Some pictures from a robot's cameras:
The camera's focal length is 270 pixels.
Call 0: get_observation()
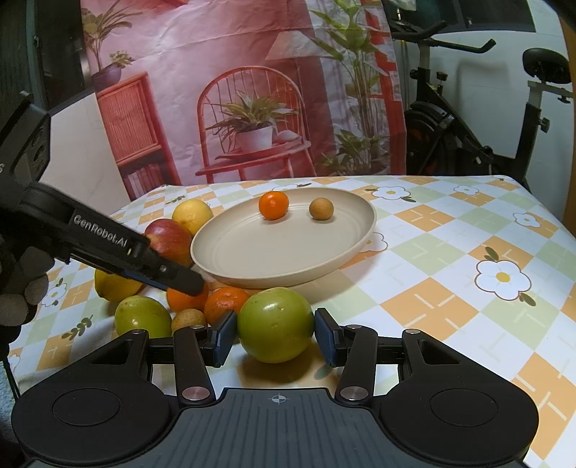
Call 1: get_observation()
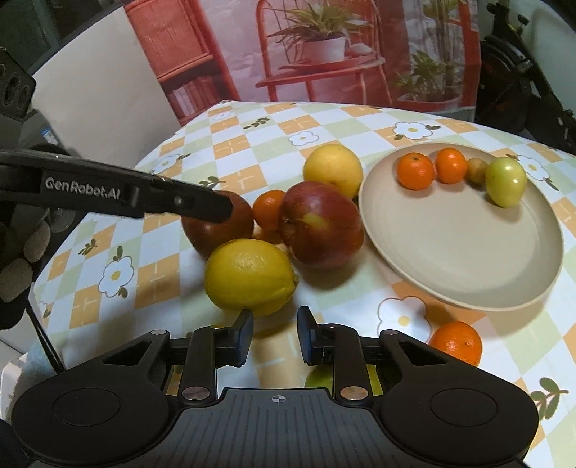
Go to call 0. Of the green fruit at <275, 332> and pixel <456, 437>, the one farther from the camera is the green fruit at <275, 332>.
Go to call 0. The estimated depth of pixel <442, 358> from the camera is 6.9 centimeters.
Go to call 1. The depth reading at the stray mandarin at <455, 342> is 11.9 centimeters.
